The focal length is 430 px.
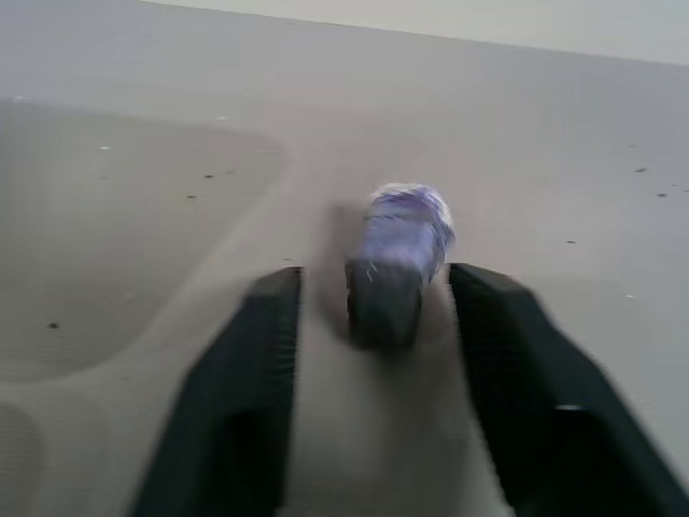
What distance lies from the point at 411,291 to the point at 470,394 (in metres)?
0.02

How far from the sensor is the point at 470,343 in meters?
0.09

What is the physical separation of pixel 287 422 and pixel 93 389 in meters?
0.04

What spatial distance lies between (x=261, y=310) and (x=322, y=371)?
0.02 meters

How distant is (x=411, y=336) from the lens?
0.09 metres

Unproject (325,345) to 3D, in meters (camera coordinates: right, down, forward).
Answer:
(-0.003, 0.019, 0.094)

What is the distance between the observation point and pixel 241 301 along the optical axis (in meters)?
0.09

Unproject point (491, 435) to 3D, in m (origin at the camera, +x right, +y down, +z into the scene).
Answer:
(0.028, 0.032, 0.077)

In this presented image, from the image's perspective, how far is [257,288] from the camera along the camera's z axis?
0.10 meters

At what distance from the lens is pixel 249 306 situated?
8.7cm

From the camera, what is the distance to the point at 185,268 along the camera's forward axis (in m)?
0.11

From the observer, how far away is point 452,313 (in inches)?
3.97

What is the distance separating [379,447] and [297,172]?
0.09 m

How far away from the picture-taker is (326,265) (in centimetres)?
11.0

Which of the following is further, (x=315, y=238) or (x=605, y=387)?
(x=315, y=238)

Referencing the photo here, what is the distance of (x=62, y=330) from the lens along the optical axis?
0.302 ft

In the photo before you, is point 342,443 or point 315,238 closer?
point 342,443

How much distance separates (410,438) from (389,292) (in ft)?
0.09

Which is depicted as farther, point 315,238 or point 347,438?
point 315,238

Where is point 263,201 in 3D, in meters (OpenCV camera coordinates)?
(-0.023, -0.017, 0.127)

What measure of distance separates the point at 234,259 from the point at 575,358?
0.261 ft
